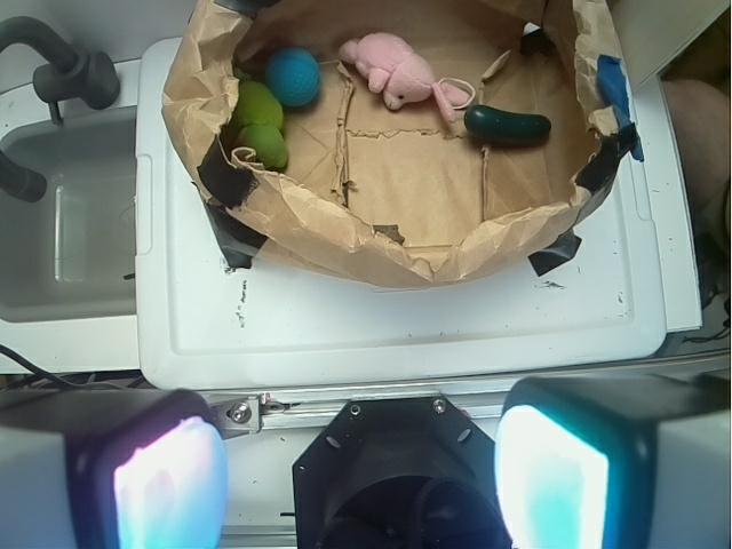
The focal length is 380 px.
Would a 3 inches slot accommodate the blue fuzzy ball widthwise? Return a boolean. True
Could you estimate how far the blue fuzzy ball is from the camera? 10.6 inches
Give the depth of the brown paper basket relative to the camera. 6.7 inches
